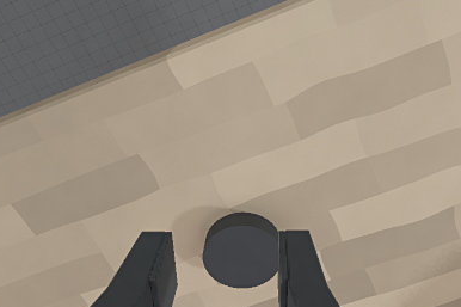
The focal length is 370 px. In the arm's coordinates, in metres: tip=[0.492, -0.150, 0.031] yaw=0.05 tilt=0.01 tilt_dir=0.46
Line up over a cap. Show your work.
Cap: pixel (241, 250)
Going straight down, the gripper lands at: (243, 111)
Gap right in the image ~ -0.002 m
Gap up in the image ~ -0.083 m
Image right, in the arm's axes = (cos(yaw), sin(yaw)) = (cos(0.05), sin(0.05)) = (0.999, 0.050)
Image up, in the arm's axes = (-sin(yaw), cos(yaw)) = (-0.050, 0.999)
Move = gap right * image right + gap up * image up = -0.002 * (0.999, 0.050) + (-0.083) * (-0.050, 0.999) = (0.002, -0.083) m
Target = tip + move = (0.492, -0.150) + (0.002, -0.083) = (0.494, -0.233) m
Length of the move = sqrt(0.002**2 + (-0.083)**2) = 0.083 m
Lined up to begin with (within 0.02 m)? 0.083 >= 0.02, so no
